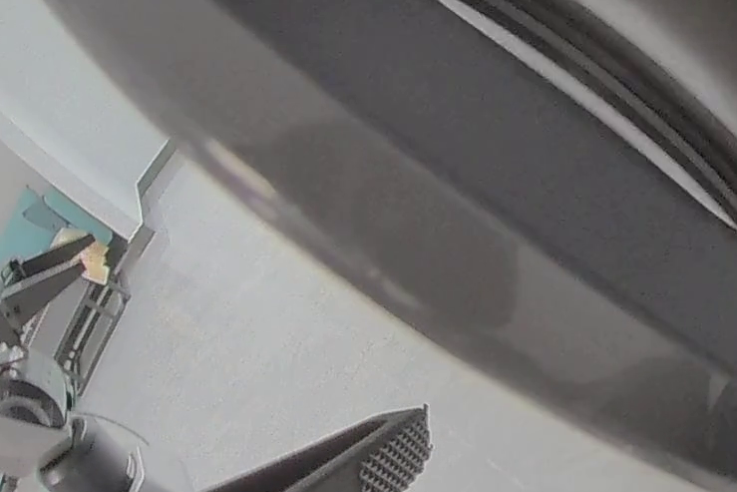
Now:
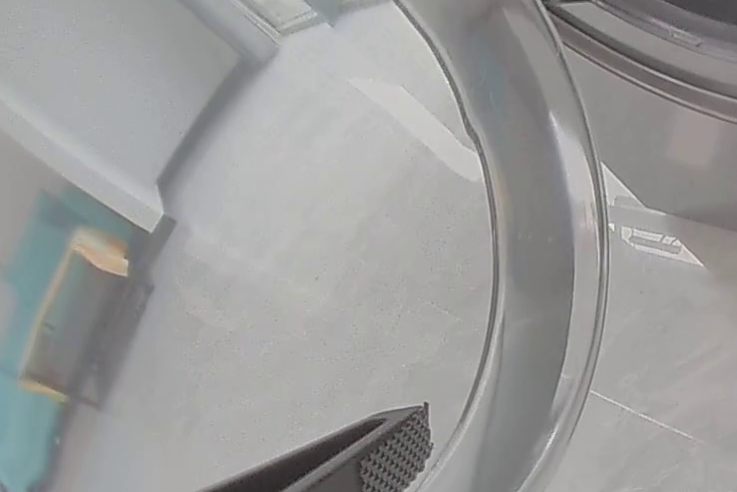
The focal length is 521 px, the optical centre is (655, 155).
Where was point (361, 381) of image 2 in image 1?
[315, 426]
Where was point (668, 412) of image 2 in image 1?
out of view
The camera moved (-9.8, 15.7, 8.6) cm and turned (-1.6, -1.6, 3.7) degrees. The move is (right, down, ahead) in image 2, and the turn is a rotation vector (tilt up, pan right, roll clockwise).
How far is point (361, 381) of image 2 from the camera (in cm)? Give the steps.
In image 1: (315, 426)
Lens distortion: too large to triangulate
Depth by eye ~ 78.0 cm
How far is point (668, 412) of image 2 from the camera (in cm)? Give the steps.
In image 1: out of view, so can't triangulate
Depth by eye ~ 52.7 cm
